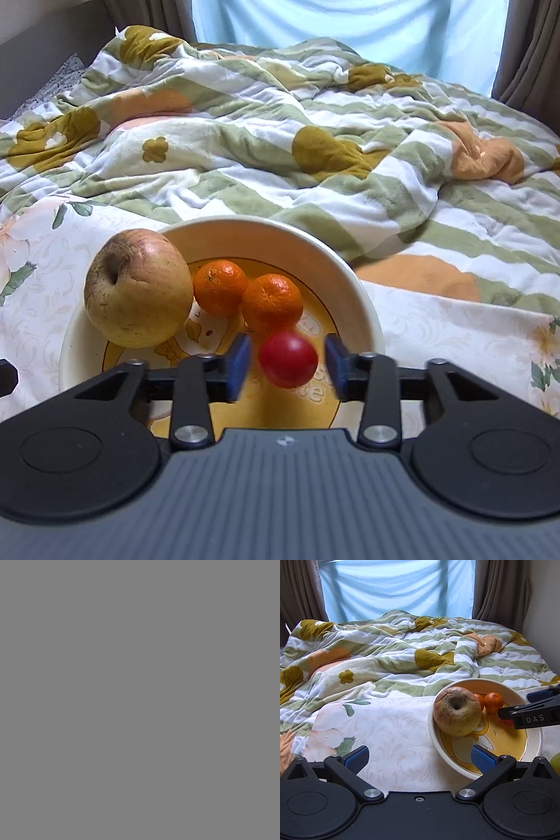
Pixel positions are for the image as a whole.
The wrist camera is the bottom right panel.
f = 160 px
For this image, determine the depth of the tangerines @ (494, 702). [inches] About 10.1 inches
Is the camera more than 4.3 inches away from the bowl @ (435, 732)? (Y/N) Y
Figure out whether the spot at (463, 704) or the floral cloth @ (387, 732) is nearer the camera. The spot at (463, 704)
So which is further, the spot at (294, 623) or the spot at (517, 735)? The spot at (294, 623)
